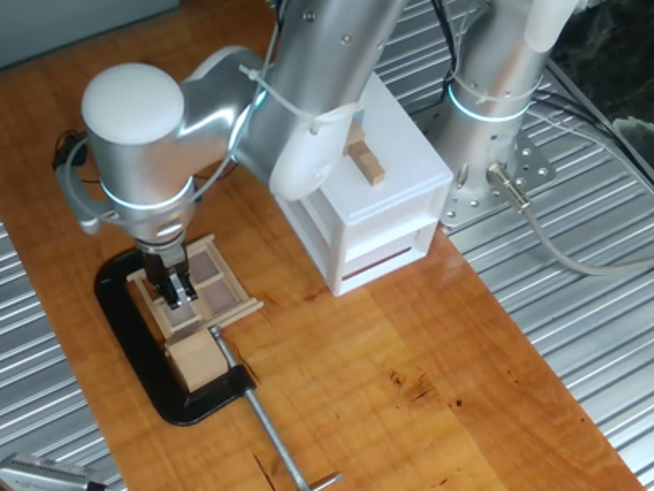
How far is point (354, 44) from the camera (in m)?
0.661
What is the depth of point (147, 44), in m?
0.696
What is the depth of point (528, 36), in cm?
93.9
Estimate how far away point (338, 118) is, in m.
0.719
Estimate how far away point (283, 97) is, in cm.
71.0
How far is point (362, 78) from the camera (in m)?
0.699
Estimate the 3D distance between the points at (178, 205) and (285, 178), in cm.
14.6
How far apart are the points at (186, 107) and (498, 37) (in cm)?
47.2
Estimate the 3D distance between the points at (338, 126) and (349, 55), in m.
0.079
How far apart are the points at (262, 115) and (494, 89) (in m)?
0.441
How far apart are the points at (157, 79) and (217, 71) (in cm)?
8.6
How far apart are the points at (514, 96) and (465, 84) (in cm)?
6.9
